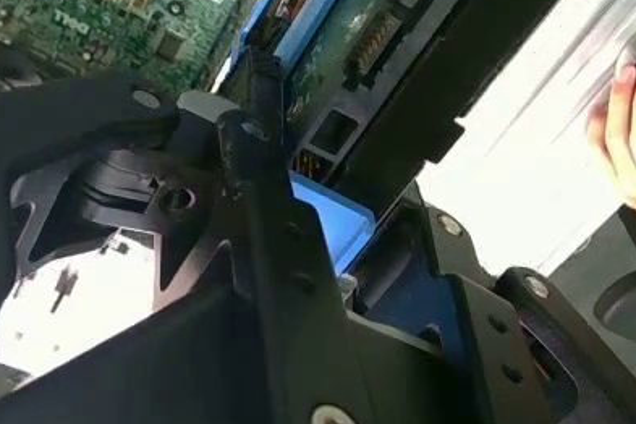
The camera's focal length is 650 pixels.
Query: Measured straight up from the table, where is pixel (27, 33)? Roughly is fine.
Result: About 20mm
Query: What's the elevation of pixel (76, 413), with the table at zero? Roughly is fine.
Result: About 416mm
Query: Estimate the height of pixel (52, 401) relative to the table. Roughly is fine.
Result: About 415mm
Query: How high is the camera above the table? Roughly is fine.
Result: About 454mm
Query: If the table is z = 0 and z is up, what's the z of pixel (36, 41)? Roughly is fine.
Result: About 20mm
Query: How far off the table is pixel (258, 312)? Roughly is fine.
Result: About 402mm
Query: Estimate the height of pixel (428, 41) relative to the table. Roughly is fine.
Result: About 345mm
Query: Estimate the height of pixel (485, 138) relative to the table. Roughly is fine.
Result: About 0mm
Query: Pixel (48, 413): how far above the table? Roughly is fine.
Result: About 417mm
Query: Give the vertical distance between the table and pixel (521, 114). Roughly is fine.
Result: About 0mm
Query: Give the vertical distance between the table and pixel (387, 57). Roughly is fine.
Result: About 344mm
